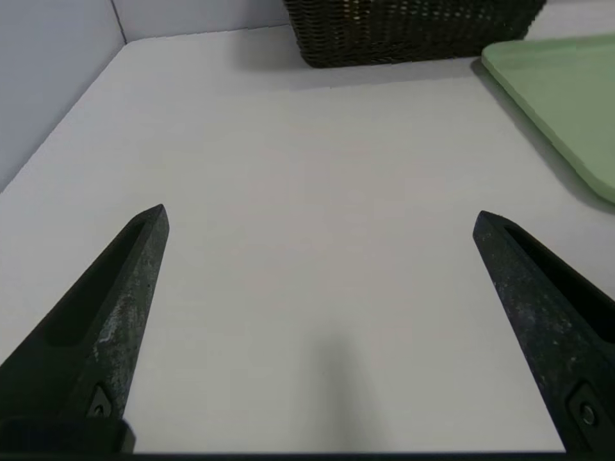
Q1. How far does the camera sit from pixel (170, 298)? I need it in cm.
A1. 22.9 cm

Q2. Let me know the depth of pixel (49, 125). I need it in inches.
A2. 15.7 in

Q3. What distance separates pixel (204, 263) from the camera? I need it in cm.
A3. 24.7 cm

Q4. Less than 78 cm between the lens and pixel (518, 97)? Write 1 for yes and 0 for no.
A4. 1

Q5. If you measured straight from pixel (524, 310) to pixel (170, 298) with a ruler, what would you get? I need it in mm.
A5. 184 mm

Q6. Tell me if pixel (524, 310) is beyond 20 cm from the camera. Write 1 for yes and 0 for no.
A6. 0

